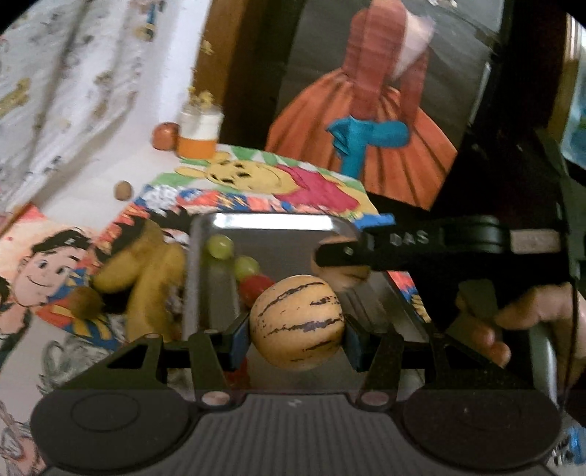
1. How much distance separates the camera from the pale striped melon @ x=297, y=322? Round it.
Looks like 5 inches.
2. Along the camera's depth axis, how much farther is the spot at x=87, y=261 than the spot at x=293, y=430? Round it.
By about 6 inches.
3. The spot at x=174, y=222 vs the spot at x=467, y=127: is the first one nearer the camera?
yes
4. Please estimate how far the spot at x=164, y=57 lies from the pale striped melon @ x=297, y=322. Round it.
That's roughly 23 inches.
5. Along the viewing direction, how far away is the spot at x=135, y=150? Round it.
17 inches.
6. Give the depth of the spot at x=429, y=215 relative to the camera. Round it.
Maybe 34 inches.
7. Less than 10 inches from the camera: is that where the spot at x=164, y=57 is?
no
8. What's the 3D distance the spot at x=293, y=430 to the spot at x=174, y=222? Round it.
Around 12 inches.
